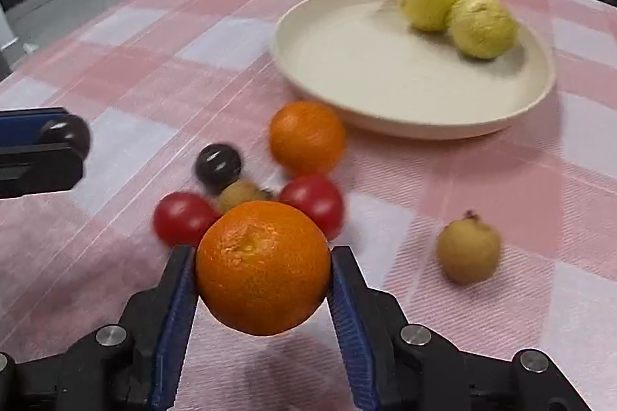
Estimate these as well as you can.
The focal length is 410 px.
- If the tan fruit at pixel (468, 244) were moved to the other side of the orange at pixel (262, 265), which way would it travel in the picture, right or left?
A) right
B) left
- B
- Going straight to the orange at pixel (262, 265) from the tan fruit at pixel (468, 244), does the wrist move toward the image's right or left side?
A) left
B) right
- A
